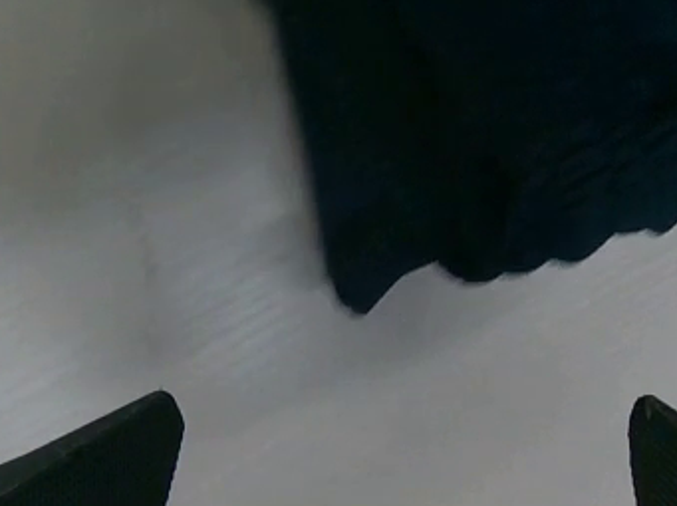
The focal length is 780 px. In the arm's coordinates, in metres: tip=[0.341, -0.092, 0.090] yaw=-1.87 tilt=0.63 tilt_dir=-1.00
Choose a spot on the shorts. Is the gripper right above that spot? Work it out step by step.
Shorts: pixel (630, 16)
Where the gripper would land: (289, 276)
Offset right in the picture ≈ 0.064 m
Offset up in the picture ≈ 0.068 m
Picture right, in the arm's axes = (cos(yaw), sin(yaw)) = (cos(-1.87), sin(-1.87)) = (-0.295, -0.956)
Picture up, in the arm's axes = (-sin(yaw), cos(yaw)) = (0.956, -0.295)
Move = offset right · picture right + offset up · picture up = 0.064 · (-0.295, -0.956) + 0.068 · (0.956, -0.295) = (0.046, -0.081) m
Goal = tip + move = (0.341, -0.092) + (0.046, -0.081) = (0.387, -0.173) m
Length of the move = √(0.046² + (-0.081)²) = 0.093 m
Lined up (within 0.02 m)? 0.093 ≥ 0.02, so no
